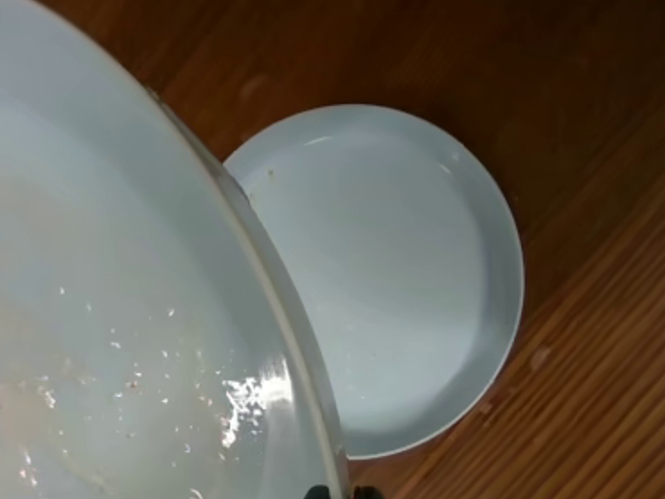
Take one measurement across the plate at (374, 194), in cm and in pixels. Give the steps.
True size ≈ 17.7 cm
Edge pixels: (333, 107), (463, 414)
Size in the image = sqrt((463 - 333)^2 + (414 - 107)^2) = 333 px
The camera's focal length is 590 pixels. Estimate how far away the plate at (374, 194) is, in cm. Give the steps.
Distance = focal length * true size / size in the image = 590 * 17.7 / 333 = 31.4 cm
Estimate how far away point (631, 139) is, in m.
0.290
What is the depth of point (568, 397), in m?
0.295
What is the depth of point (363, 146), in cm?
31.3
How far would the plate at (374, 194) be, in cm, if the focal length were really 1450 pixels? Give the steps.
Distance = focal length * true size / size in the image = 1450 * 17.7 / 333 = 77.1 cm
